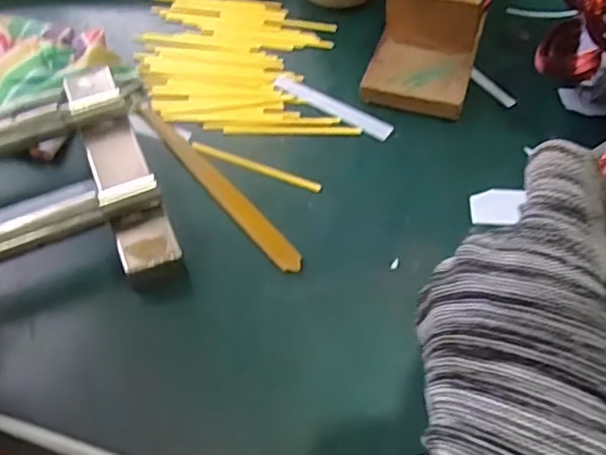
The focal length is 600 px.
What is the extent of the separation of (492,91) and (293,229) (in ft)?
0.700

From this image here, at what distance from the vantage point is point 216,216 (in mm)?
426

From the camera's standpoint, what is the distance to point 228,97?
0.499 m

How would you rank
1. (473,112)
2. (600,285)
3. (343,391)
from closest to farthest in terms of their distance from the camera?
(600,285)
(343,391)
(473,112)

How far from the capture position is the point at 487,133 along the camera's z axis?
47.3 centimetres

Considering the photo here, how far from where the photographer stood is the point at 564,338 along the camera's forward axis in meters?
0.165

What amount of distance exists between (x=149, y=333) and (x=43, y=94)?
22.7cm

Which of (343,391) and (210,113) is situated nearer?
(343,391)

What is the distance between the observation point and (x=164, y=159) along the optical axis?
0.458 metres

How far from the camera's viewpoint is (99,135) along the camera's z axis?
442 millimetres

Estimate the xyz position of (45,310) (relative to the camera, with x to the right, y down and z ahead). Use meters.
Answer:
(-0.168, 0.055, 0.391)

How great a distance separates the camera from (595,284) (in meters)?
0.168

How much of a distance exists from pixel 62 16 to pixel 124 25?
0.213ft

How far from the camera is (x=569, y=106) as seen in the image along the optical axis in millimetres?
479

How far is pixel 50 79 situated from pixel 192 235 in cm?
19.5

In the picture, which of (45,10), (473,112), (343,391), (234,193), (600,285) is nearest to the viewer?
(600,285)

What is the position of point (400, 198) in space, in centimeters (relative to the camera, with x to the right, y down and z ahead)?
(7.0, -2.1, 42.9)

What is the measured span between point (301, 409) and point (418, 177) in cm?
19.0

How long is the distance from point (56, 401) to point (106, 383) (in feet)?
0.098

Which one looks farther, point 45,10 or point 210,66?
point 45,10

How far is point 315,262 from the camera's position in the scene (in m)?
0.406

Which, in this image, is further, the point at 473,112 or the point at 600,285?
the point at 473,112

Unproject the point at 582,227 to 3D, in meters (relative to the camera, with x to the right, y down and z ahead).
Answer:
(0.081, 0.000, 0.172)
